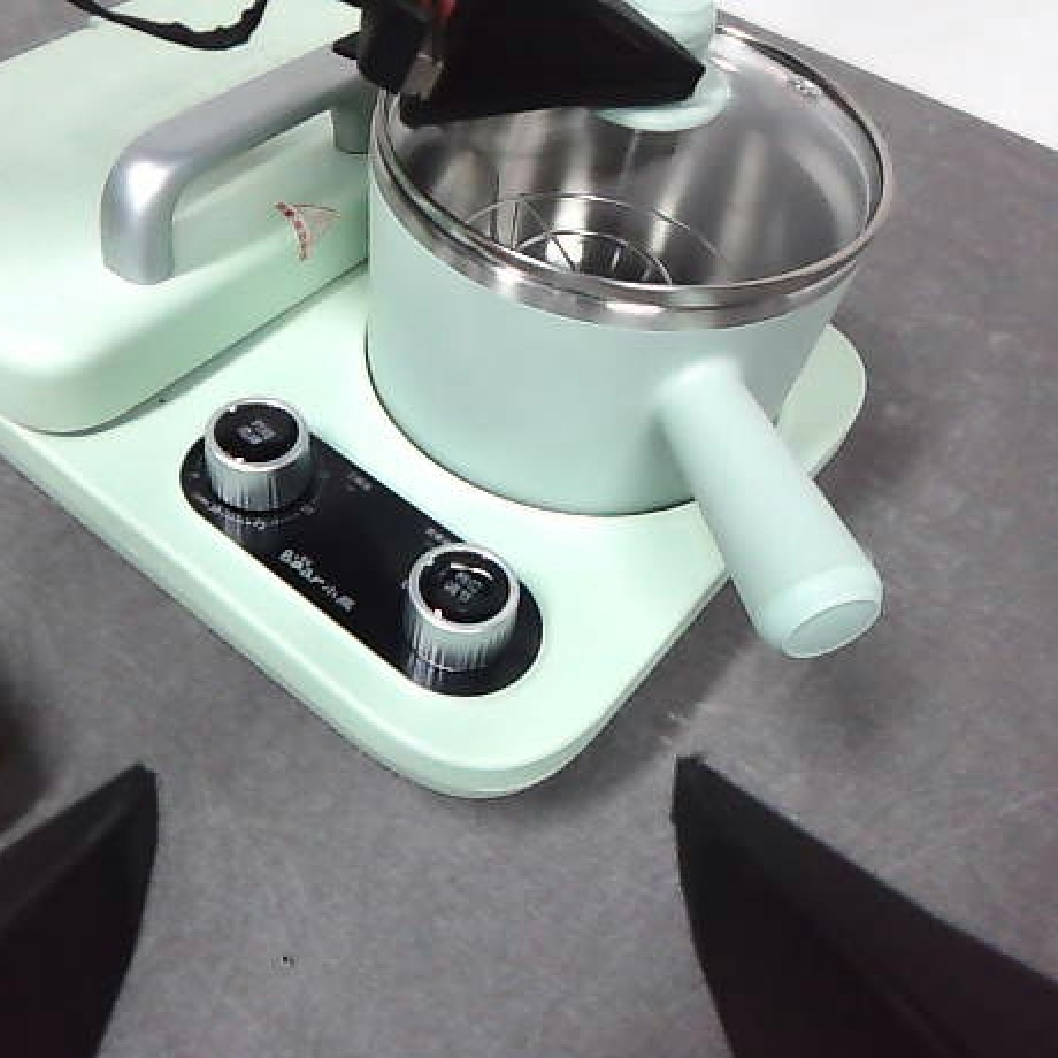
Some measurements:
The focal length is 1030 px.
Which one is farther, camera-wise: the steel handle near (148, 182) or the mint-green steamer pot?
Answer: the steel handle
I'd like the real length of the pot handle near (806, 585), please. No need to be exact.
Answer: 86 millimetres
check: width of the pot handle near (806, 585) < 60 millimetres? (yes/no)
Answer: yes
